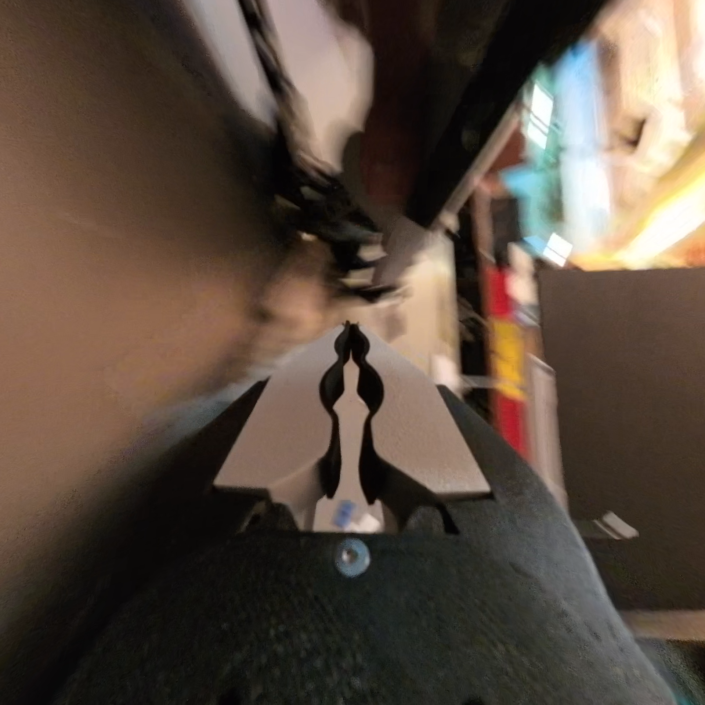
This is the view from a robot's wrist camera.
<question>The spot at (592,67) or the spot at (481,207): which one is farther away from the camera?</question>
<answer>the spot at (592,67)</answer>
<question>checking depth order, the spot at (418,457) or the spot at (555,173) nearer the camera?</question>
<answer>the spot at (418,457)</answer>
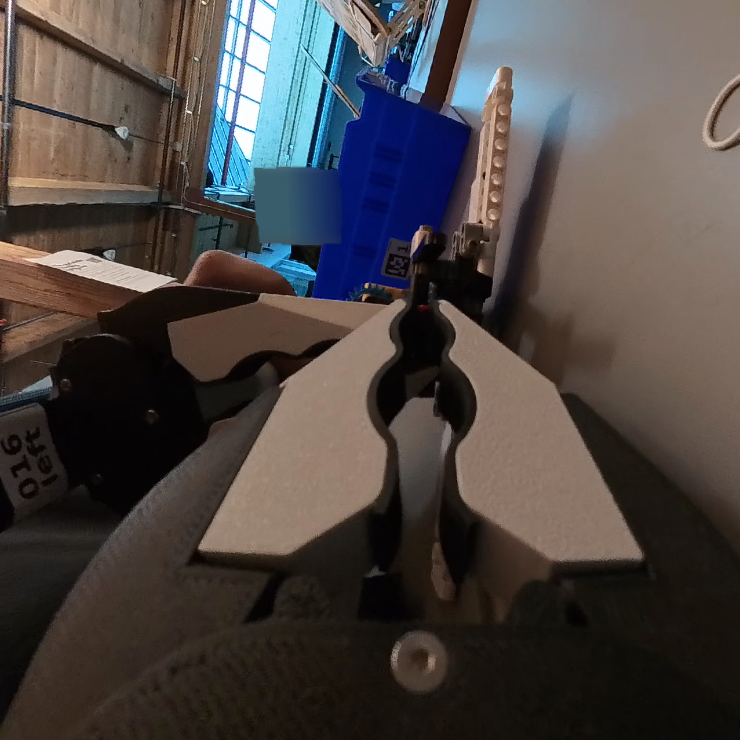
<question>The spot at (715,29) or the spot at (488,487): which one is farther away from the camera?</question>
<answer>the spot at (715,29)</answer>
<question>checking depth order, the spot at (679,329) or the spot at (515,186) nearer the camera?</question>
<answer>the spot at (679,329)</answer>
